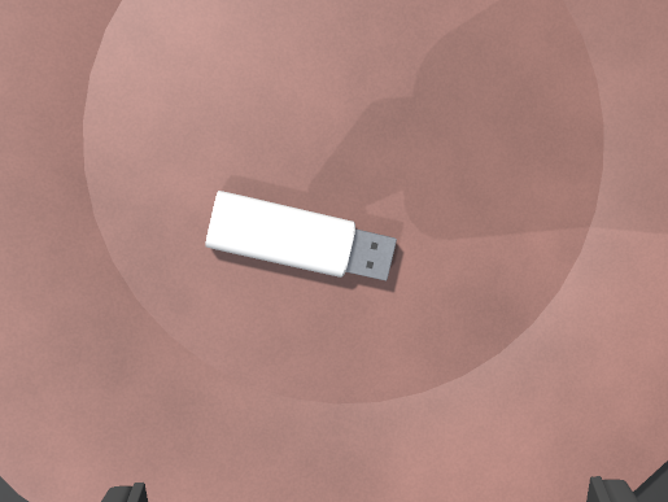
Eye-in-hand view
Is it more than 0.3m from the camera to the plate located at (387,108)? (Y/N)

N

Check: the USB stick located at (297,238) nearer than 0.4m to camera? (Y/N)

Y

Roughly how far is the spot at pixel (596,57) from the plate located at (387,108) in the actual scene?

0.063m

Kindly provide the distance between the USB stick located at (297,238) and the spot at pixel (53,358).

0.071m

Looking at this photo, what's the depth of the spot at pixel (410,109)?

0.208m

